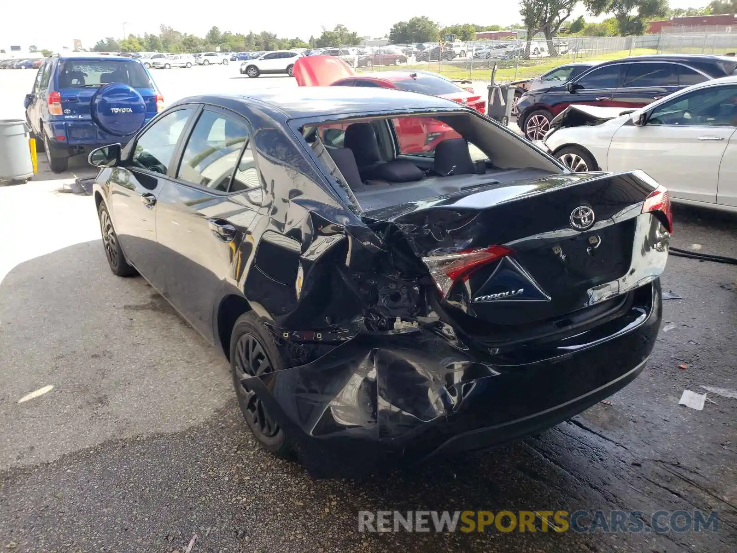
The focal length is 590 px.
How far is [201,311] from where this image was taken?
3414 millimetres

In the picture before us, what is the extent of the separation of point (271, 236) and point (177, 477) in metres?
1.25

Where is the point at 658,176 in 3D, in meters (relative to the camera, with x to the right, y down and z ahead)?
(3.25, -1.12, 6.64)

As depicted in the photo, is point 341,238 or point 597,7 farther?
point 597,7

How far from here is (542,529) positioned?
8.09 ft

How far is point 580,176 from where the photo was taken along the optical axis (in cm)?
274

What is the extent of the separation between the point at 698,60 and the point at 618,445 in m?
9.40

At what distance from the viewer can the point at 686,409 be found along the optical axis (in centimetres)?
330

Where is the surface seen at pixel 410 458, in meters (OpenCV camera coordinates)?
(0.16, 0.68, 2.21)

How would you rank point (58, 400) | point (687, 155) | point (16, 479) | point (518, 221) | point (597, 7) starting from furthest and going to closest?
point (597, 7)
point (687, 155)
point (58, 400)
point (16, 479)
point (518, 221)

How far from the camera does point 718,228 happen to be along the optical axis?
6.49 meters

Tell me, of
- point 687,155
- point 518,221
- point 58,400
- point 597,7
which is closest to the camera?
point 518,221

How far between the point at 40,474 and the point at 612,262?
2832 mm

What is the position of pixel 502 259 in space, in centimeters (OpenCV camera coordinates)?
(48, -6, 214)

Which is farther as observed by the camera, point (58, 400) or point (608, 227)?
point (58, 400)

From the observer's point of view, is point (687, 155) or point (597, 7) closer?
point (687, 155)

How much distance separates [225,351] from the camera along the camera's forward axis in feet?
10.8

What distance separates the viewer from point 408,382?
2.16m

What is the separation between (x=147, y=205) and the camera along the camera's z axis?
4.03 m

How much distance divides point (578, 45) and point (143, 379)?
1410 inches

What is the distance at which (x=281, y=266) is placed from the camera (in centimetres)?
256

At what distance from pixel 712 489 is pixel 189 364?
9.98 ft

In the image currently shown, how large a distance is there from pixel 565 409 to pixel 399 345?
75 cm
